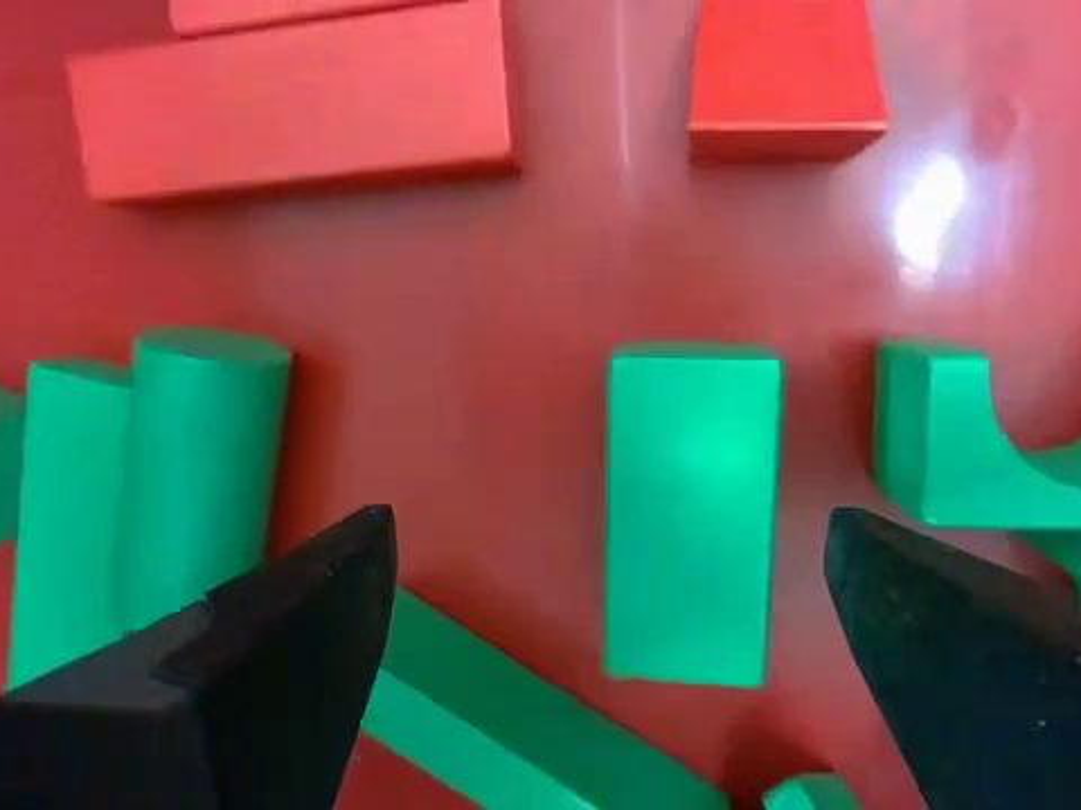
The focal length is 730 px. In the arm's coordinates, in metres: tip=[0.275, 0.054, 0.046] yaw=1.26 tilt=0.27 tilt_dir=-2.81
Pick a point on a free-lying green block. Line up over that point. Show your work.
Free-lying green block: at (690, 541)
Going straight down, the gripper lands at: (621, 508)
Offset right in the image ≈ 0.012 m
Offset up in the image ≈ -0.006 m
Image right, in the arm's axes = (cos(yaw), sin(yaw)) = (cos(1.26), sin(1.26)) = (0.306, 0.952)
Image up, in the arm's axes = (-sin(yaw), cos(yaw)) = (-0.952, 0.306)
Move = offset right × image right + offset up × image up = 0.012 × (0.306, 0.952) + (-0.006) × (-0.952, 0.306) = (0.009, 0.010) m
New position = tip + move = (0.275, 0.054) + (0.009, 0.010) = (0.284, 0.064) m
Length of the move = √(0.009² + 0.010²) = 0.013 m
Lined up already (within 0.02 m)? 0.013 < 0.02, so yes
